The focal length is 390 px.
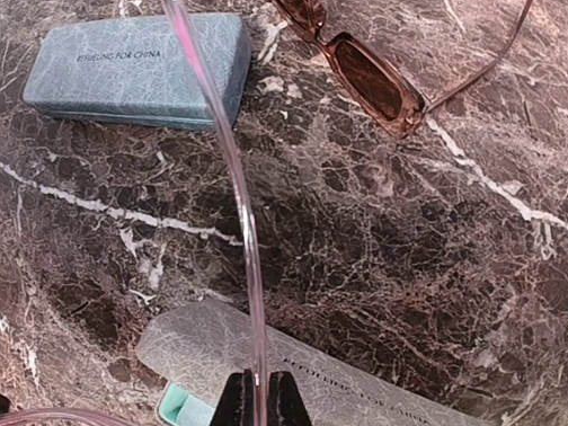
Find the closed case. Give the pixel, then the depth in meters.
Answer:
[134, 68], 0.207 meters

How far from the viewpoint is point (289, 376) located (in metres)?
0.089

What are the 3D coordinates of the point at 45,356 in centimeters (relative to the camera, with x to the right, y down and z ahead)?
(-16.3, 10.3, 22.1)

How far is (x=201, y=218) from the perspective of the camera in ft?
0.723

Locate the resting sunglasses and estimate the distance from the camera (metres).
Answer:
(343,56), 0.199 metres

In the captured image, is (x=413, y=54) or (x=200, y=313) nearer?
(x=200, y=313)

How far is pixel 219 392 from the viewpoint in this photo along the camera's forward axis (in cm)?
12.0

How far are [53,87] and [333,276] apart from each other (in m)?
0.215

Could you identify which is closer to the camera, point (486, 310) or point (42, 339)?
point (486, 310)

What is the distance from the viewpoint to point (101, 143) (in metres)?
0.241

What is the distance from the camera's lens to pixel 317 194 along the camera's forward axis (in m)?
0.212

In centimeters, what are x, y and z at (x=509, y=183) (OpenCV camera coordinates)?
(13.0, -1.5, 19.6)

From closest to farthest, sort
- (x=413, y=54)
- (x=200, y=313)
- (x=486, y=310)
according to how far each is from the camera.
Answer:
1. (x=200, y=313)
2. (x=486, y=310)
3. (x=413, y=54)

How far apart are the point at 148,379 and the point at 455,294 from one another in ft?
0.597

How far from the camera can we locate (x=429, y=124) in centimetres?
20.9

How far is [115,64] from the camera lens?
0.690ft

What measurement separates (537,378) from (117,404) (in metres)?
0.250

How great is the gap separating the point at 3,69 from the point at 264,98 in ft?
0.862

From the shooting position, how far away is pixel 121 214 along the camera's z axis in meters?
0.229
